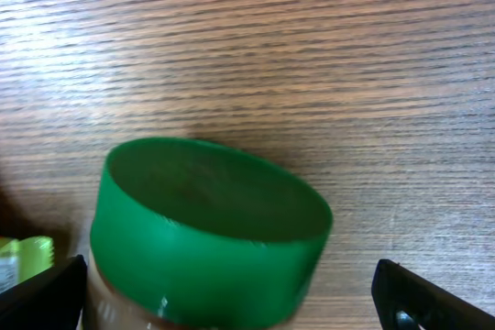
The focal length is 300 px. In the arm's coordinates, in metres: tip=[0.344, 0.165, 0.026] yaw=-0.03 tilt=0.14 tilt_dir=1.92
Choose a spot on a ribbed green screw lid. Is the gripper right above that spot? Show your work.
Ribbed green screw lid: pixel (209, 284)
Spot straight below the gripper: (234, 220)
Offset right in the picture ~ -0.003 m
Offset up in the picture ~ 0.017 m (as if seen from straight overhead; perspective puts the point's pixel below the landing spot)
Picture right, in the arm's axes = (cos(yaw), sin(yaw)) = (cos(-0.03), sin(-0.03)) = (1.000, -0.030)
Picture up, in the arm's axes = (-sin(yaw), cos(yaw)) = (0.030, 1.000)
Move = offset right * picture right + offset up * picture up = -0.003 * (1.000, -0.030) + 0.017 * (0.030, 1.000) = (-0.002, 0.017) m
Goal = tip + move = (0.344, 0.165) + (-0.002, 0.017) = (0.342, 0.182) m
Length of the move = sqrt((-0.002)**2 + 0.017**2) = 0.017 m
Lined up (within 0.02 m)? 0.017 < 0.02, so yes
